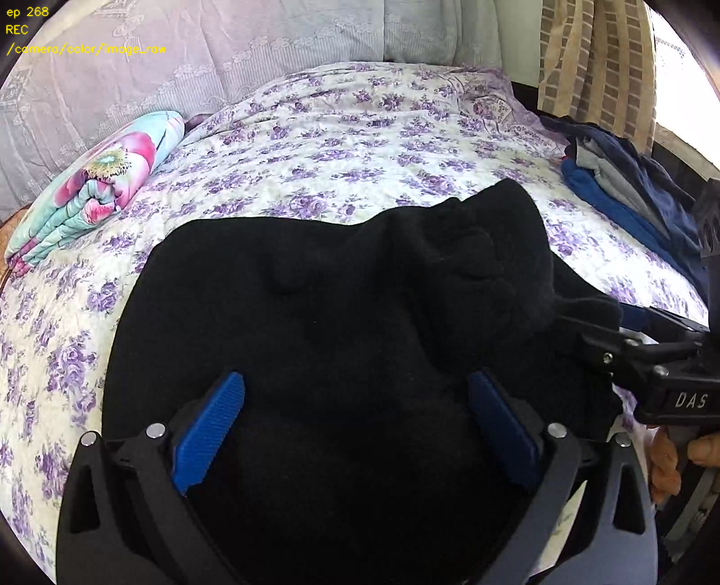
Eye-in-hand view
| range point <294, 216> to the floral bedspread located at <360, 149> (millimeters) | 219 |
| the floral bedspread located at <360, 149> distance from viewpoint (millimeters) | 397 |
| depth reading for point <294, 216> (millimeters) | 259 |
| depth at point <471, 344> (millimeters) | 116 |
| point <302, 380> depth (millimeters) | 109 |
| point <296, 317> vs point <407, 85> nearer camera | point <296, 317> |
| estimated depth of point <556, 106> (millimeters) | 416 |
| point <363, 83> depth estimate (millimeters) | 532 |
